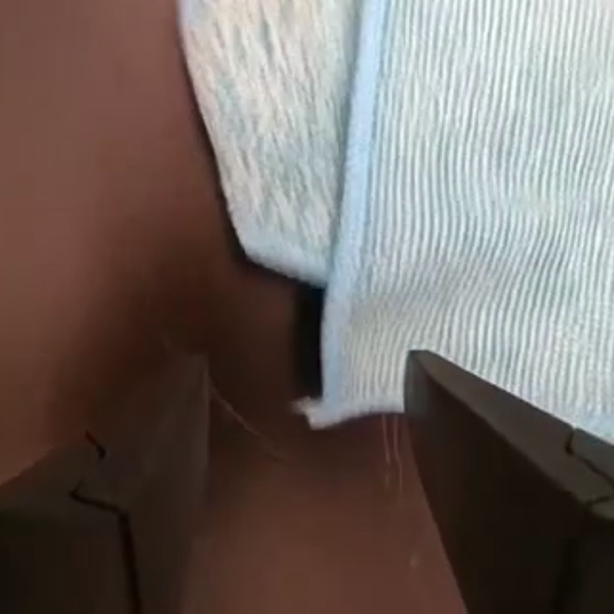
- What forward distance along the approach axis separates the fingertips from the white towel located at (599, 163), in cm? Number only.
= 3.8
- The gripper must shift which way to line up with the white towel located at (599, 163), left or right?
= right
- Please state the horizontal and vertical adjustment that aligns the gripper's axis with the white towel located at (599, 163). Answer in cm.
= right: 6.5, up: 3.3
